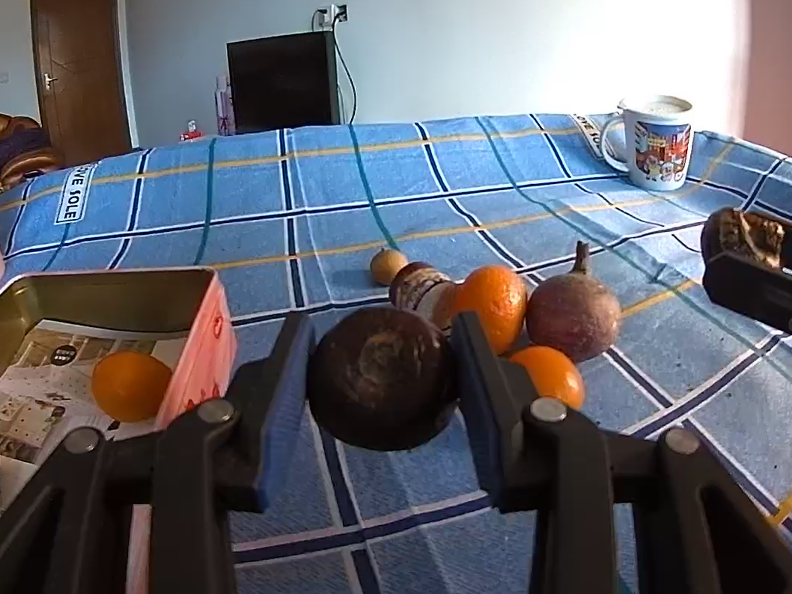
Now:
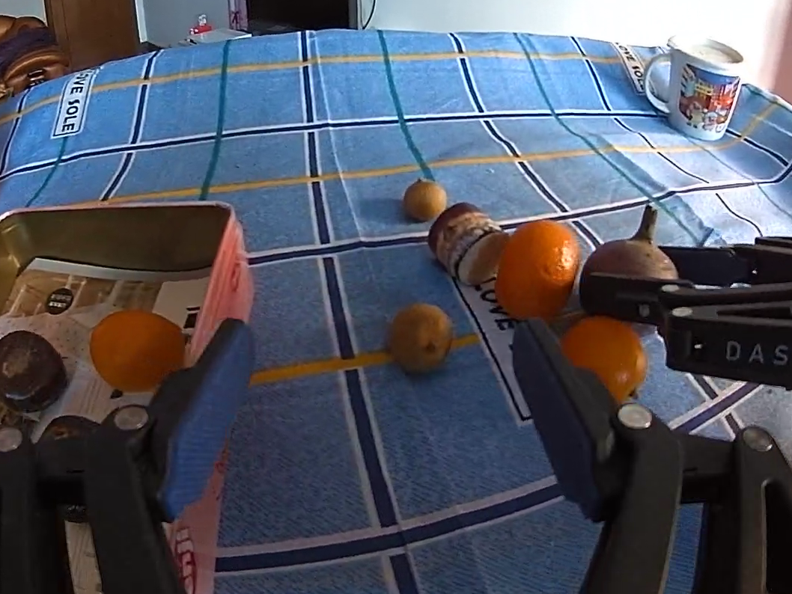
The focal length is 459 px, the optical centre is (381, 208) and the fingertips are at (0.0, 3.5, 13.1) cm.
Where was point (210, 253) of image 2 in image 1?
[195, 307]
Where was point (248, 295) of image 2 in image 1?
[230, 347]
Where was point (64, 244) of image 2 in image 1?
[69, 307]
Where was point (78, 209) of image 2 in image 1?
[83, 274]
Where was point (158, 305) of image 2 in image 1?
[154, 353]
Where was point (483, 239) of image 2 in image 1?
[434, 289]
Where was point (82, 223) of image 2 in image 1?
[86, 286]
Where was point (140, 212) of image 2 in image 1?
[137, 276]
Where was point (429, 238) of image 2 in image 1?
[390, 295]
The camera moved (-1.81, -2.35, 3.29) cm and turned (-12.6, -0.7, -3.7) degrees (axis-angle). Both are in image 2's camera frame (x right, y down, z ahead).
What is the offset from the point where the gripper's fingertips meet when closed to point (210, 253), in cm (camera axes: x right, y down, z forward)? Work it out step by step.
Match in image 1: (195, 307)
Lens distortion: too large to triangulate
Estimated depth ~ 21.8 cm
Right of the camera ~ -8.6 cm
Down from the camera ~ 2.3 cm
From the fingertips = (right, down, depth) - fingertips = (-8.6, 2.3, 21.8) - (0.0, 3.5, 13.1) = (-8.6, -1.2, 8.7) cm
If I closed now, would that point be between the fingertips? no
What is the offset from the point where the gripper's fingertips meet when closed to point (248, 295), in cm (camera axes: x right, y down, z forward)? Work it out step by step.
Match in image 1: (230, 347)
Lens distortion: too large to triangulate
Estimated depth ~ 20.5 cm
Right of the camera ~ -6.2 cm
Down from the camera ~ 4.1 cm
From the fingertips = (right, down, depth) - fingertips = (-6.2, 4.1, 20.5) - (0.0, 3.5, 13.1) = (-6.2, 0.6, 7.4) cm
If I closed now, would that point be between the fingertips? no
